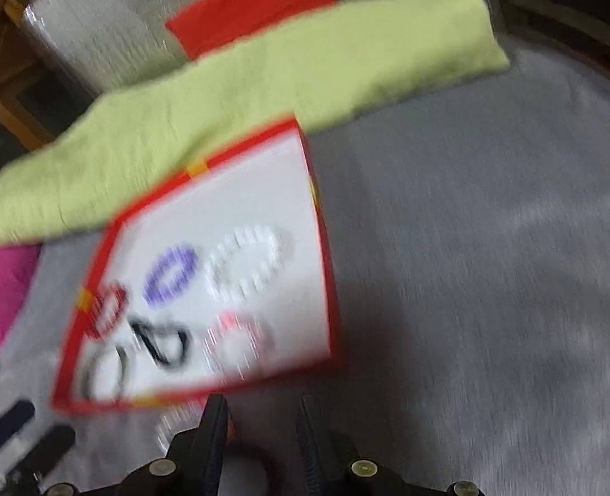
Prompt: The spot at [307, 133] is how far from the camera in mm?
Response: 363

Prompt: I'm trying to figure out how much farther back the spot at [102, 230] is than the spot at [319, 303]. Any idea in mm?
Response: 247

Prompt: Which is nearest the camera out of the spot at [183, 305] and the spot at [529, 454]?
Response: spot at [529, 454]

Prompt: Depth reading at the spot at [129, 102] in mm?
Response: 562

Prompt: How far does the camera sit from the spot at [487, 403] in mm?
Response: 135

